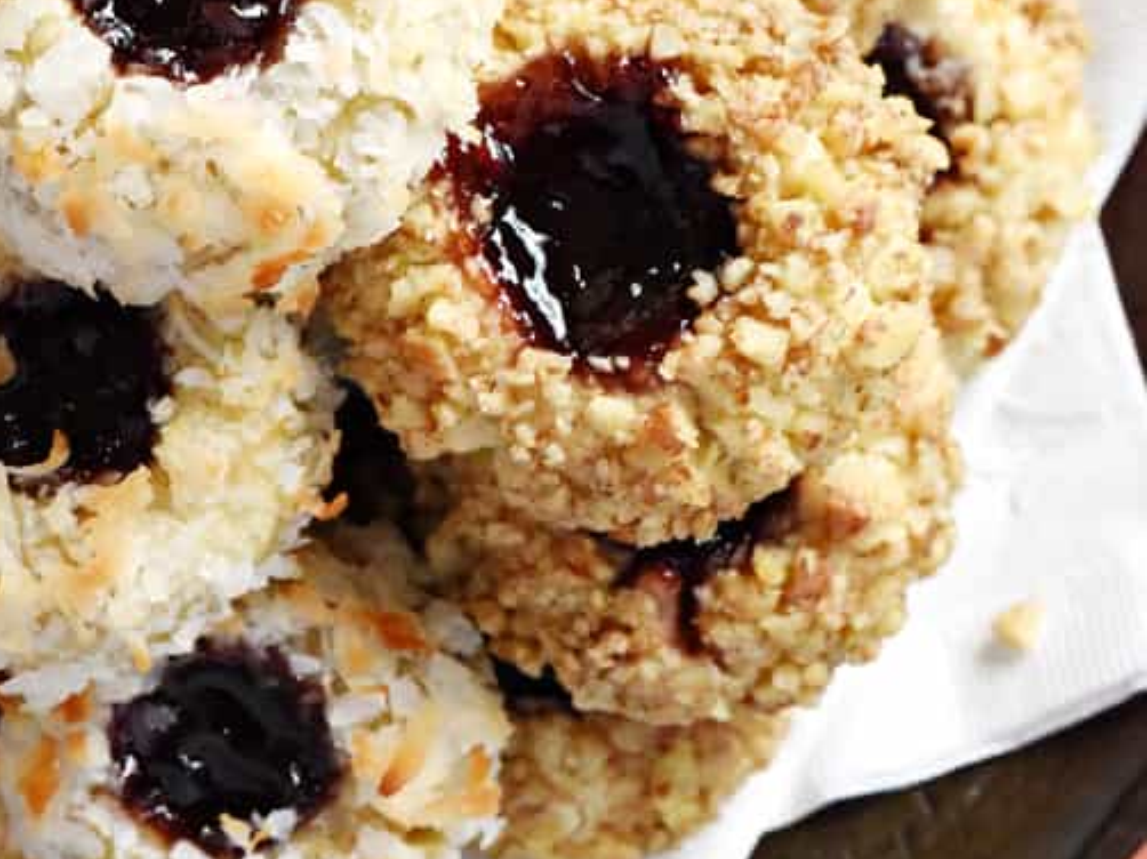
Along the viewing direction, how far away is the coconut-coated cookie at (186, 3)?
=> The camera is 380 millimeters from the coconut-coated cookie at (186, 3).
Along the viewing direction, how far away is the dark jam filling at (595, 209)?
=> The camera is 395 millimeters from the dark jam filling at (595, 209).
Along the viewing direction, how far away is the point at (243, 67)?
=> The camera is 380 millimeters from the point at (243, 67).
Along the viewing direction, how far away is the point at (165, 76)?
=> The camera is 379 millimeters from the point at (165, 76).
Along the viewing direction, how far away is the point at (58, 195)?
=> The camera is 379 millimeters from the point at (58, 195).
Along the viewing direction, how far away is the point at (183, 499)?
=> The camera is 399 millimeters from the point at (183, 499).
